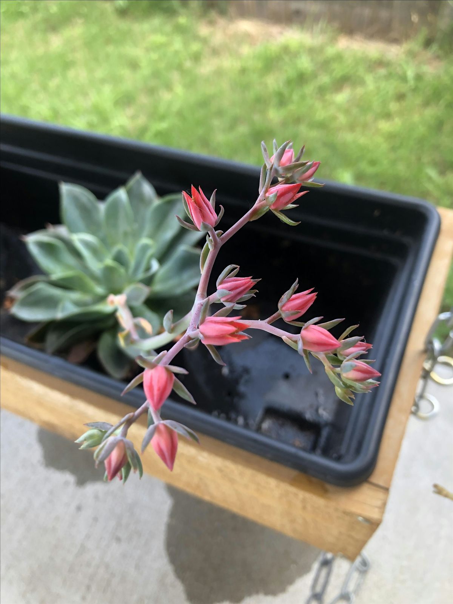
Query: Measured from the camera, is point (346, 153) farther than the fleshy green leaf near (48, 303)?
Result: Yes
Query: What's the z-distance of the pink flower stem near (204, 296) from the camera?
Result: Close to 0.274 m.
Query: Guess how far the succulent plant near (107, 267) is from the lens.
Result: Somewhere near 0.431 m.
Query: I want to know how far the pink flower bud near (222, 330) is from the camera.
Result: I'd say 0.247 m.
Query: How far is point (322, 419) from me, looking through this camera?
Result: Estimated at 0.429 m.
Query: Estimate, in the real 3D scene, the distance from the pink flower stem near (204, 296) to the pink flower bud near (222, 330).
Result: Estimated: 0.030 m.
Query: Find the real distance, not the image one, between the fleshy green leaf near (48, 303) and the succulent plant near (107, 267).
Result: Estimated: 0.046 m.
Query: distance from camera to point (249, 382)?
Result: The camera is 0.451 m from point (249, 382).
